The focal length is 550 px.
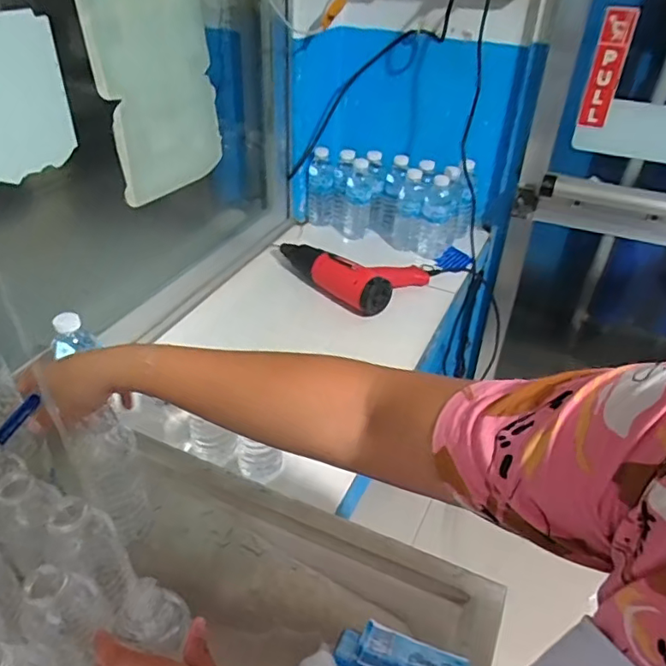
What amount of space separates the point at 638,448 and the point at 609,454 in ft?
0.05

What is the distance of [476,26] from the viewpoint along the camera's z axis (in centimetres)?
108.7

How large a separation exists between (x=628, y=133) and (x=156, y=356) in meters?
0.98

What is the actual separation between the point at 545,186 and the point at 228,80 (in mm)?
687

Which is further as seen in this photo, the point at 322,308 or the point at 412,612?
the point at 322,308

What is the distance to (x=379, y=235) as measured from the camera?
1.23 m

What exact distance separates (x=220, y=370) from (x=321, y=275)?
2.013ft

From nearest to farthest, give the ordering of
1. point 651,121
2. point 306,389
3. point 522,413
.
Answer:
point 522,413, point 306,389, point 651,121

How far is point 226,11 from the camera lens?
3.741ft

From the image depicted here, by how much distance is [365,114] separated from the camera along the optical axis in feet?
4.02

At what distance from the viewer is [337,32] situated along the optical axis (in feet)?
3.74

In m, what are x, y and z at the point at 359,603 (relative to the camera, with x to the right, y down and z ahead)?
(0.027, 0.275, 0.563)

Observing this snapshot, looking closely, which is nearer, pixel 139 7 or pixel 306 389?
pixel 306 389

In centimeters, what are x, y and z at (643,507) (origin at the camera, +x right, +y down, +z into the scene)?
(13.3, 7.5, 23.8)

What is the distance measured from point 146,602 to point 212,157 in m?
0.75

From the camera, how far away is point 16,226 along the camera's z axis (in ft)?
3.07

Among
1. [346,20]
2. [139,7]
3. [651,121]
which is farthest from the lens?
[346,20]

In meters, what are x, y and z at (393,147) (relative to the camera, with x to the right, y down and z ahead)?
(0.137, -0.421, 1.258)

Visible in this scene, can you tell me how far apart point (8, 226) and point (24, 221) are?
0.03m

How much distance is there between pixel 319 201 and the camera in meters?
1.27

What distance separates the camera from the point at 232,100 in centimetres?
119.5

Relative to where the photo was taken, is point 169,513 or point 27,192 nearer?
point 169,513

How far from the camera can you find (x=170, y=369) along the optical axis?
44.2 cm
